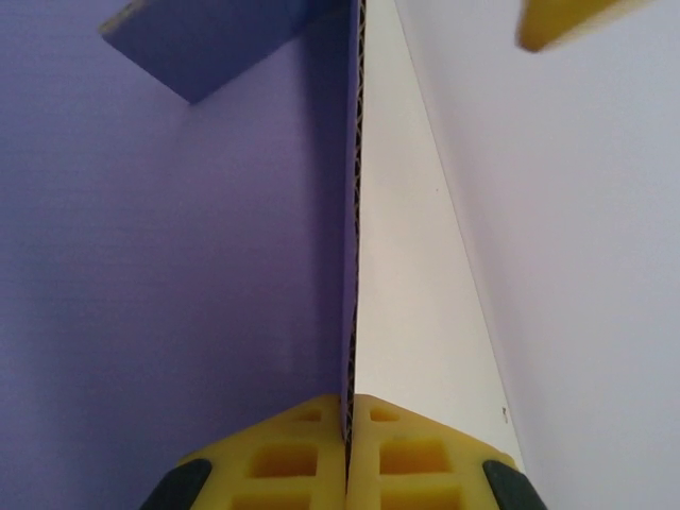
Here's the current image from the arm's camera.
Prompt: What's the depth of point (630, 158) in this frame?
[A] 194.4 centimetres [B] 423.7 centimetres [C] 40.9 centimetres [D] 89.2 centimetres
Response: C

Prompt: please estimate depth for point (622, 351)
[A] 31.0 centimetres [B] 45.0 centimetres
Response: B

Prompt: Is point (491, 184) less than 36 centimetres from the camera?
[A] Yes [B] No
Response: B

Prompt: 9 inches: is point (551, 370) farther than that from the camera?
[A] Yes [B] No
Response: A

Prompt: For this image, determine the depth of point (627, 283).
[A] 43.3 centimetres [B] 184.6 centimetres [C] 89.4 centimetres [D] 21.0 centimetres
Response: A

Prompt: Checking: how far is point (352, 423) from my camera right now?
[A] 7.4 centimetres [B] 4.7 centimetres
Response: A

